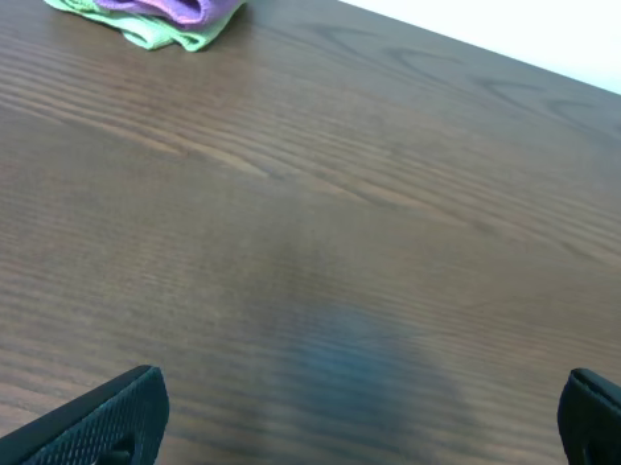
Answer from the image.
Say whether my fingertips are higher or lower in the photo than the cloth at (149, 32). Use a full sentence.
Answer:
The fingertips are lower in the photo.
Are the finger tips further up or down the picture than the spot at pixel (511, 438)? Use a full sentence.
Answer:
The finger tips are further up in the picture.
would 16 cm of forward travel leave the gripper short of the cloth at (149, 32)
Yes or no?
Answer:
yes
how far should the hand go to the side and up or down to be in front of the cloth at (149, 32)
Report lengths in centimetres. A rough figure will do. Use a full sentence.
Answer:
Along its own axes, the gripper should go toward the cloth at (149, 32) by 18 cm left and 7 cm up.
